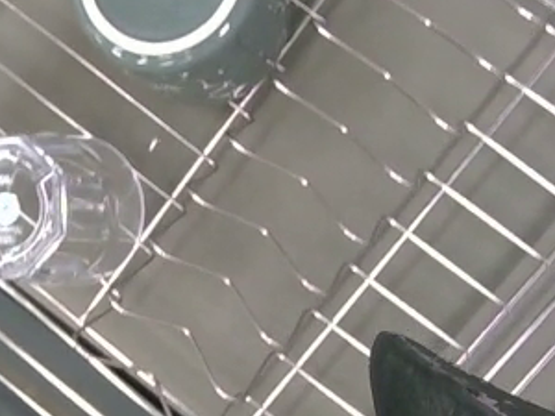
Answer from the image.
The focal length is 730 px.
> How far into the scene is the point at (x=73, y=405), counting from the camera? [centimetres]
about 42 centimetres
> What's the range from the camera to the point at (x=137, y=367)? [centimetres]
about 41 centimetres
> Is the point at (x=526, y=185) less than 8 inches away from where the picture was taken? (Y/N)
N
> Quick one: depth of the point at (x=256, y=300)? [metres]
about 0.41 metres
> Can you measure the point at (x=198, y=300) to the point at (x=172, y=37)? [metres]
about 0.17 metres
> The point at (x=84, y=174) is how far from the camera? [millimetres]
about 329 millimetres
